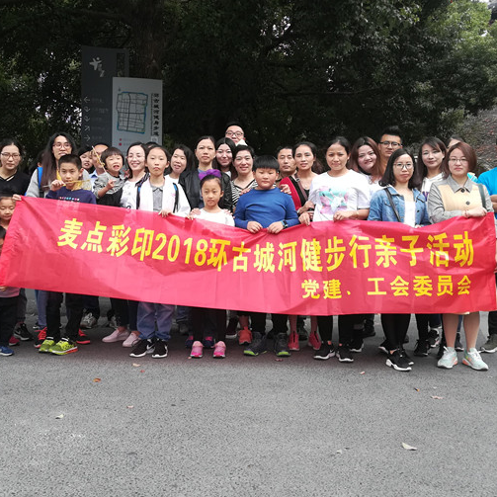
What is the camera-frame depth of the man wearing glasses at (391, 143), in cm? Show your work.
Edge pixels: (395, 126), (383, 164)
Physical size across the view ~ 39.9 cm
Apparent size = sqrt((395 - 383)**2 + (164 - 126)**2) = 40 px
Focal length ~ 630 px
Depth = focal length * physical size / apparent size = 630 * 39.9 / 40 = 628.4 cm
